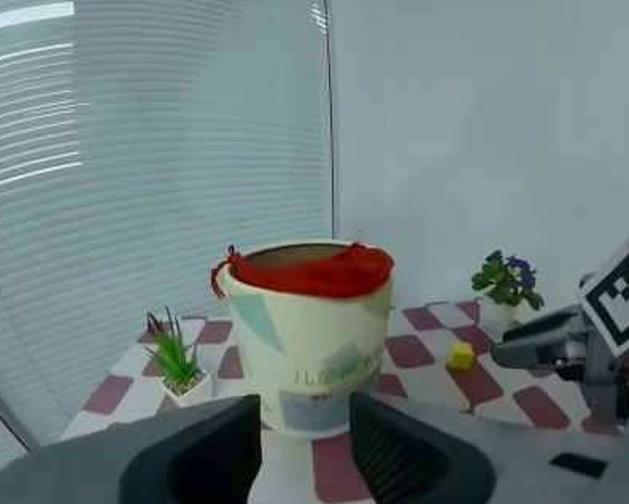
1. Which lies at a shorter distance from the camera: the container at (304, 334) or the surface at (472, 231)?
container at (304, 334)
2. What depth does the camera see the surface at (445, 191) at? I need it in inches. Roughly is fine.
32
3. Distance of the surface at (156, 387) from the lens? I need it in inches. Roughly is fine.
11
4. I want to know how far the surface at (415, 91) is from the camera. I need it in inches. Roughly is fine.
31
5. please estimate depth for the surface at (194, 294)
I need it in inches. Roughly is fine.
22
6. How far is the surface at (250, 166) from where the picture was taken? I need it in inches. Roughly is fine.
24
7. How far apart are the surface at (472, 231) and the surface at (415, 91) in real space, point to point? I need it in inches. Roughly is fine.
22
8. In this photo, does the surface at (250, 73) lie less than 39 in from the point the shot was taken from? True or false?
true
